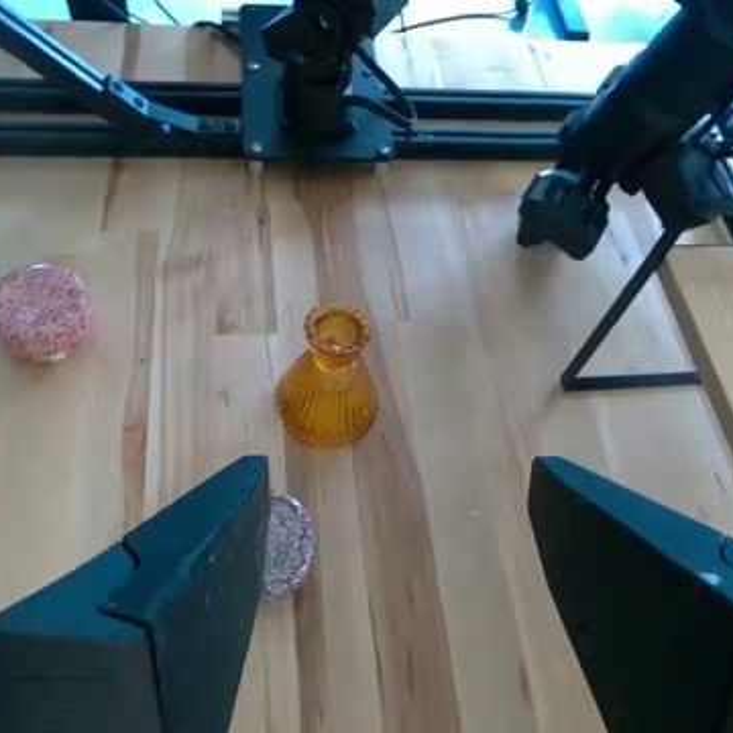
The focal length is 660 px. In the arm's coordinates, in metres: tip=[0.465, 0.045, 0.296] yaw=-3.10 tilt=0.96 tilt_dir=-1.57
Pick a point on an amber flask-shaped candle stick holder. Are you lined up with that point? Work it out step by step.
Amber flask-shaped candle stick holder: at (324, 389)
Going straight down, the gripper lands at: (334, 710)
Gap right in the image ≈ -0.011 m
Gap up in the image ≈ 0.177 m
Image right, in the arm's axes = (cos(yaw), sin(yaw)) = (cos(-3.10), sin(-3.10)) = (-0.999, -0.042)
Image up, in the arm's axes = (-sin(yaw), cos(yaw)) = (0.042, -0.999)
Move = gap right × image right + gap up × image up = -0.011 × (-0.999, -0.042) + 0.177 × (0.042, -0.999) = (0.018, -0.176) m
Target = tip + move = (0.465, 0.045) + (0.018, -0.176) = (0.483, -0.131) m
Length of the move = √(0.018² + (-0.176)²) = 0.177 m
Lined up (within 0.02 m)? 0.177 ≥ 0.02, so no
